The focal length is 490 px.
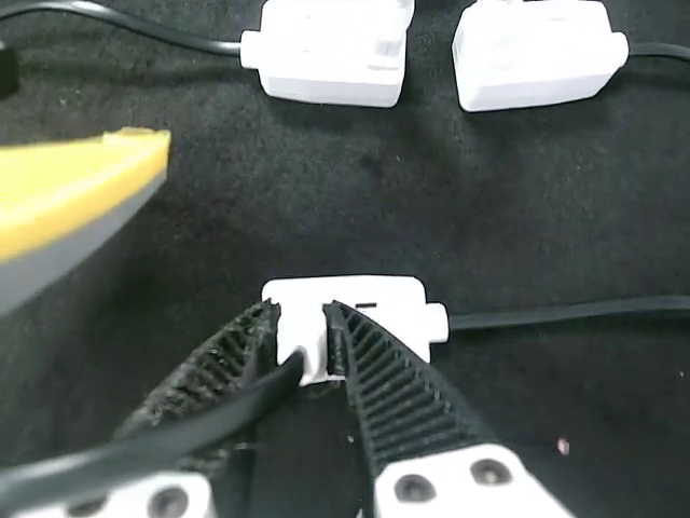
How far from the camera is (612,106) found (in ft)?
0.572

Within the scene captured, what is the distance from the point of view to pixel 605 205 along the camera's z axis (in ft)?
0.550

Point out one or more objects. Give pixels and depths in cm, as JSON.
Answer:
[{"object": "small white two-prong plug", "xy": [309, 362], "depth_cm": 12.2}, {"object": "white outlet block", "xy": [372, 303], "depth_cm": 14.5}]

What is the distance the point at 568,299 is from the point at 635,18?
0.109m

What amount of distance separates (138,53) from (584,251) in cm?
17.4

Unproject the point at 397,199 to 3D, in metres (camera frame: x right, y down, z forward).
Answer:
(0.020, -0.018, 0.170)

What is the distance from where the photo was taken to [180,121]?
0.177 m

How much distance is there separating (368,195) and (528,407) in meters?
0.086

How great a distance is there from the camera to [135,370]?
16.1 centimetres

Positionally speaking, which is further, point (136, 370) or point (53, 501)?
point (136, 370)

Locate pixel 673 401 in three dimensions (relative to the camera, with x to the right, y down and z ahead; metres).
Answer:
(0.106, 0.048, 0.155)

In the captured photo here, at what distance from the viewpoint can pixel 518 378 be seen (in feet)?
0.518

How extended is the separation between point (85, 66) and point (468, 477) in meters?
0.187

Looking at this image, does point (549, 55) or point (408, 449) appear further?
point (549, 55)

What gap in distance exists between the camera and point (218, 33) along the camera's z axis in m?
0.184

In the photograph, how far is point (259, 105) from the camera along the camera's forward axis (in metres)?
0.178

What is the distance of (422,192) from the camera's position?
170 mm

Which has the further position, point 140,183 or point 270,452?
point 270,452
